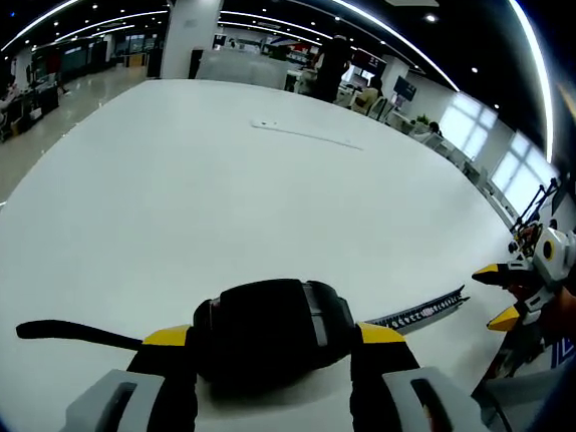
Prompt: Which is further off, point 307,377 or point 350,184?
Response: point 350,184

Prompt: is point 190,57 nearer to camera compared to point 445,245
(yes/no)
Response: no

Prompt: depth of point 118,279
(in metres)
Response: 0.130 metres

